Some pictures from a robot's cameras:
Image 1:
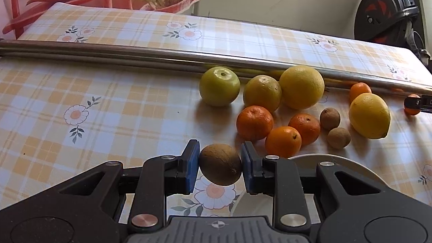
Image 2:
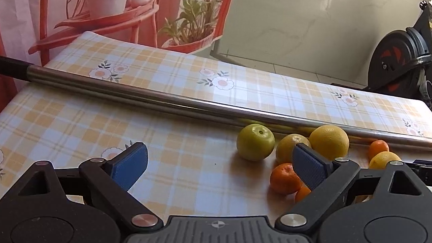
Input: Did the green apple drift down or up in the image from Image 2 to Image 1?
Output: up
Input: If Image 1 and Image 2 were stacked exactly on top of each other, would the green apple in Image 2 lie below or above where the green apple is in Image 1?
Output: below
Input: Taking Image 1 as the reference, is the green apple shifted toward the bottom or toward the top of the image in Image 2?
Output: toward the bottom
